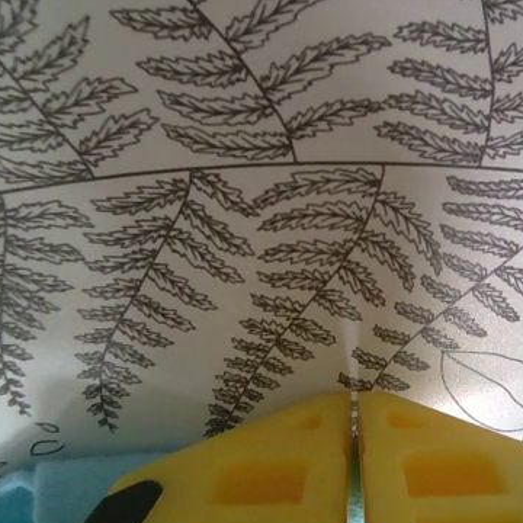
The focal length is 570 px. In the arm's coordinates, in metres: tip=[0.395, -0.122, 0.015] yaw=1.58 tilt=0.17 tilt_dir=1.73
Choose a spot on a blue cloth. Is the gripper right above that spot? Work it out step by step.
Blue cloth: pixel (28, 513)
Where the gripper would land: (355, 415)
Error right in the picture ~ -0.052 m
Error up in the picture ~ -0.009 m
Picture right, in the arm's axes = (cos(yaw), sin(yaw)) = (cos(1.58), sin(1.58)) = (-0.009, 1.000)
Picture up, in the arm's axes = (-sin(yaw), cos(yaw)) = (-1.000, -0.009)
Move = error right * picture right + error up * picture up = -0.052 * (-0.009, 1.000) + (-0.009) * (-1.000, -0.009) = (0.009, -0.052) m
New position = tip + move = (0.395, -0.122) + (0.009, -0.052) = (0.404, -0.174) m
Distance to move = sqrt(0.009**2 + (-0.052)**2) = 0.053 m
Lined up (within 0.02 m)? 0.053 >= 0.02, so no
